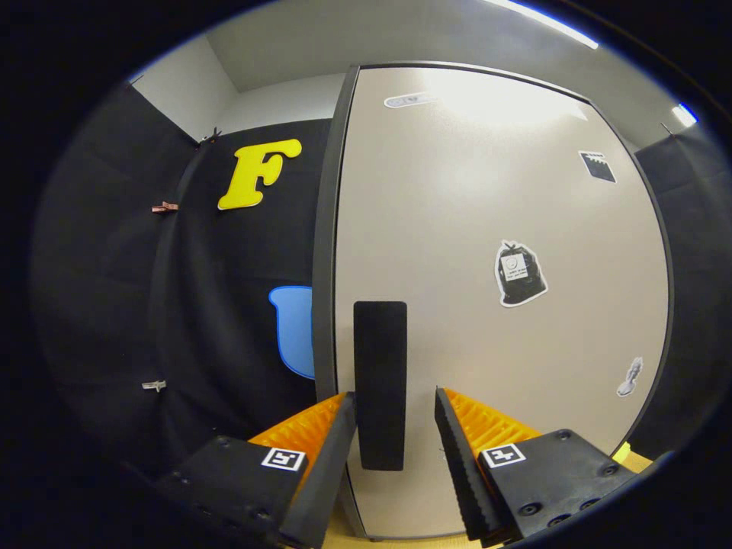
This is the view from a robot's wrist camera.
| 3D distance between the door handle located at (379, 382) and the point at (384, 364) (centimetres) | 1.3 |
| the point at (217, 403) or the door handle located at (379, 382) in front | door handle located at (379, 382) |
| camera-to-point at (425, 425) distance (centimetres) | 14.9 |
| the point at (225, 425) or the point at (440, 315) in front | point at (440, 315) |
